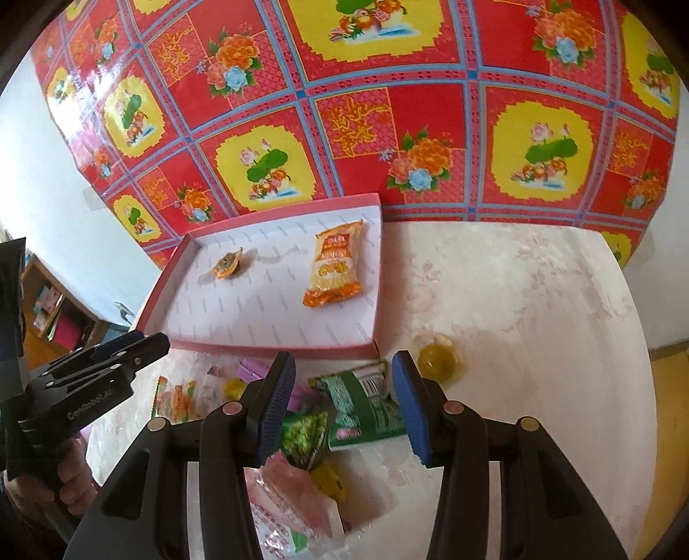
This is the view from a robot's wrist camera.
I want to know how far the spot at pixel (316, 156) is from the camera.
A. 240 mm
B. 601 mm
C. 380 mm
A.
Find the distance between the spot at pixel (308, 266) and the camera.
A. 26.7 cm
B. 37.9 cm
A.
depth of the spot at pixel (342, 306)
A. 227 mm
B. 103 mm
A.
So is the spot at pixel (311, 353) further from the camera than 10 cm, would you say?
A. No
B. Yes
B.
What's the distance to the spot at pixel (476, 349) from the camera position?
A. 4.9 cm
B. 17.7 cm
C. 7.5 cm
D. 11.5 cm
B.
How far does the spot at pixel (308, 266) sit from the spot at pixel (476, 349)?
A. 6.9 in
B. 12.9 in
A.
